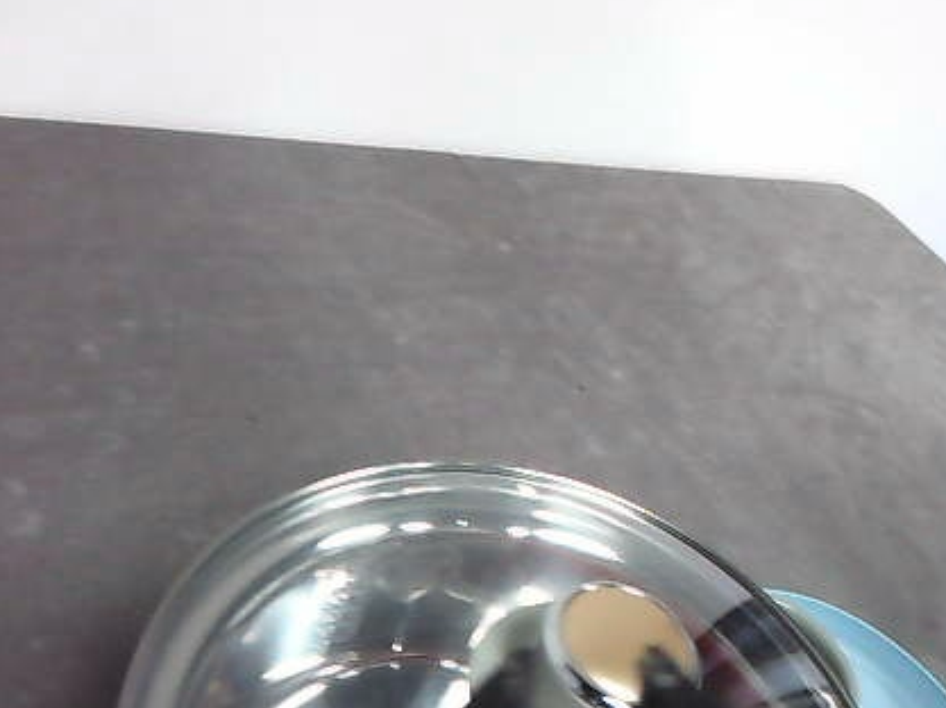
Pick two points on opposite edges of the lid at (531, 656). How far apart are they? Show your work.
Actual size ≈ 22.7 cm
Endpoints: (128, 679), (814, 640)
Size in pixels = √((814 − 128)² + (679 − 640)²) = 687 px
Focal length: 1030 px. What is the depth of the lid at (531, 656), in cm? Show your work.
Distance from the camera = focal length × actual size / size in pixels = 1030 × 22.7 / 687 = 34.0 cm
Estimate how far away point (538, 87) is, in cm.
82.8
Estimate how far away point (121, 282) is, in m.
0.59
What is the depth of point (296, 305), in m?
0.63
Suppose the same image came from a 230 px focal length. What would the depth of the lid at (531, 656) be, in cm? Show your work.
Distance from the camera = focal length × actual size / size in pixels = 230 × 22.7 / 687 = 7.6 cm
